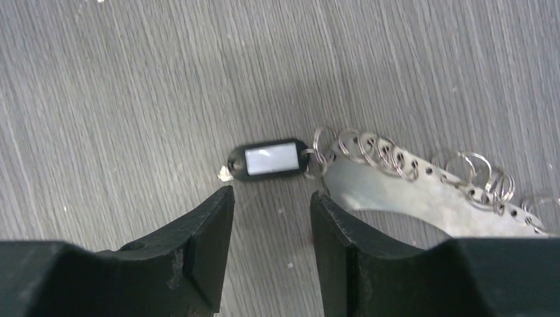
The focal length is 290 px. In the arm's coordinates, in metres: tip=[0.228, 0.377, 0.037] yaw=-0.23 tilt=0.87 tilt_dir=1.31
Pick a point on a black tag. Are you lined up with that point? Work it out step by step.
Black tag: at (271, 158)
Going straight down, the gripper lands at: (269, 191)
Offset right in the picture ≈ 0.001 m
Offset up in the picture ≈ 0.020 m
Picture right, in the arm's axes = (cos(yaw), sin(yaw)) = (cos(-0.23), sin(-0.23)) = (0.974, -0.228)
Picture up, in the arm's axes = (-sin(yaw), cos(yaw)) = (0.228, 0.974)
Move = offset right * picture right + offset up * picture up = 0.001 * (0.974, -0.228) + 0.020 * (0.228, 0.974) = (0.006, 0.019) m
Target = tip + move = (0.228, 0.377) + (0.006, 0.019) = (0.234, 0.396) m
Length of the move = sqrt(0.006^2 + 0.019^2) = 0.01992 m
Lined up (within 0.02 m)? 0.01992 < 0.02, so yes
